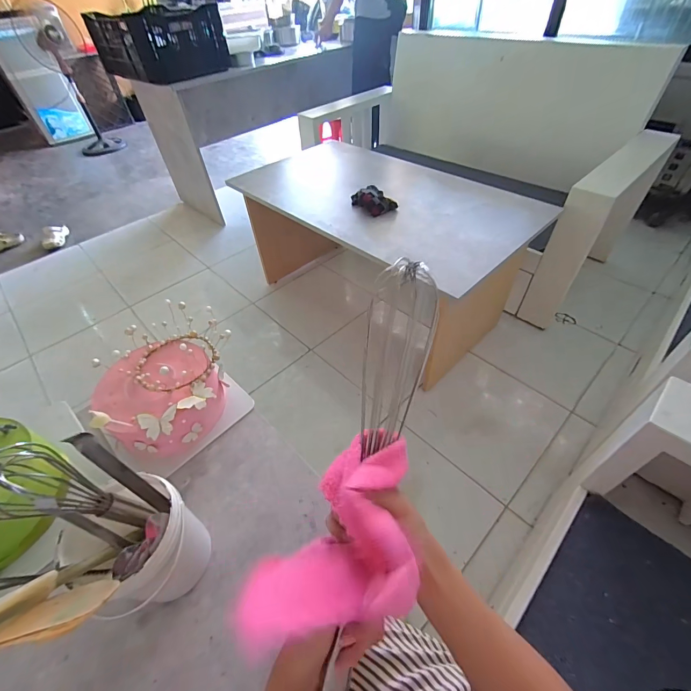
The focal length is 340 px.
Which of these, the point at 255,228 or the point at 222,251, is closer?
the point at 255,228

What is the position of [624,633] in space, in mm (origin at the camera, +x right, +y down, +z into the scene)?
(427, 441, 525)

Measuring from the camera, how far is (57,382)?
4.271ft

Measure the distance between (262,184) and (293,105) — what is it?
1274 millimetres

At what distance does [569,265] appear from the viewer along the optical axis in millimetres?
1136

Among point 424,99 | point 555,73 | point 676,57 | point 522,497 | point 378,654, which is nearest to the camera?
point 378,654

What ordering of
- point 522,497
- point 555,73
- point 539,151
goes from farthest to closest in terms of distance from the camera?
point 539,151, point 555,73, point 522,497

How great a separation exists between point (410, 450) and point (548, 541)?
0.404 m

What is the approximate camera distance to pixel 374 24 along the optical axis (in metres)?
1.786

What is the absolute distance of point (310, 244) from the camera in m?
1.484

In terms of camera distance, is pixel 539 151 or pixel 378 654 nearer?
pixel 378 654

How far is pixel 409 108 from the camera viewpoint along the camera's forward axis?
176.5 centimetres

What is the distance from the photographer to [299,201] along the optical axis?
1.116m

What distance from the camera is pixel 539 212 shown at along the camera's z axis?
967mm

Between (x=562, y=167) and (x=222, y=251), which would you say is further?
(x=222, y=251)

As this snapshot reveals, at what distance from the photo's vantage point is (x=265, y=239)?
1417 mm

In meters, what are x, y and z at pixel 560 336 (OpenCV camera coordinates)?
(0.818, -0.034, 1.303)

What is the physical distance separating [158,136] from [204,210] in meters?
0.418

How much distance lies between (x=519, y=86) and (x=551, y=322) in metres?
0.958

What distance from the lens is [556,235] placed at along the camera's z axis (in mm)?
1096

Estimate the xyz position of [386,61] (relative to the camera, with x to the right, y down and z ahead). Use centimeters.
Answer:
(22.3, -154.3, 186.4)

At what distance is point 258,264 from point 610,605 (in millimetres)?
1614

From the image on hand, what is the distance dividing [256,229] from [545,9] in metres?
1.991
